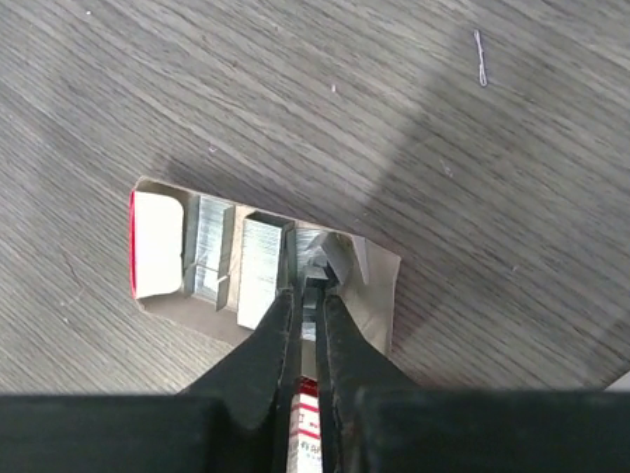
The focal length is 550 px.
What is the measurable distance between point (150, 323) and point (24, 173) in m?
0.072

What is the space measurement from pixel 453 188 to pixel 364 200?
2.4cm

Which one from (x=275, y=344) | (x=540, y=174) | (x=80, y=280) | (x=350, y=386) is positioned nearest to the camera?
(x=350, y=386)

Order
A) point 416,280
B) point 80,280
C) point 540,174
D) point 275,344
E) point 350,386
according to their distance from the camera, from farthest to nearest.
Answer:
point 80,280, point 416,280, point 540,174, point 275,344, point 350,386

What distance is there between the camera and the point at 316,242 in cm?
15.0

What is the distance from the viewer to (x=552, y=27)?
0.385 feet

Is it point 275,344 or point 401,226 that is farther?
point 401,226

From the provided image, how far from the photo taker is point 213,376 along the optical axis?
8.7 centimetres

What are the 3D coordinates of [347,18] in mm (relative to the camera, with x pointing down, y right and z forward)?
(-53, 8, 135)

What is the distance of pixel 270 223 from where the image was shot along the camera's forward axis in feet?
0.505

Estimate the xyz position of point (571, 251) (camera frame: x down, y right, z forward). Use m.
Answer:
(0.004, 0.060, 0.128)

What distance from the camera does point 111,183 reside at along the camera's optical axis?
183mm

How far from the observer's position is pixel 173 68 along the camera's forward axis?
16.1cm

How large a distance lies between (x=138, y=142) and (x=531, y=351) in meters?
0.130

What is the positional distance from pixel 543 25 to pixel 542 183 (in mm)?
34

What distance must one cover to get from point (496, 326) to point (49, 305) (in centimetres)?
16.7

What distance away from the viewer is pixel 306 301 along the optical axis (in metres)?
0.146

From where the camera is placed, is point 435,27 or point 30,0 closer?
point 435,27

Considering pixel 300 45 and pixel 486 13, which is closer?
pixel 486 13

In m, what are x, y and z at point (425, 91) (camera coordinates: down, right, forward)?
(-0.035, 0.027, 0.132)

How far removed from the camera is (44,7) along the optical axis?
17.5cm

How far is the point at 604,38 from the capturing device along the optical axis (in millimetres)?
114

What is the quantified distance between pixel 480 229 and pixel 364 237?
0.100 ft
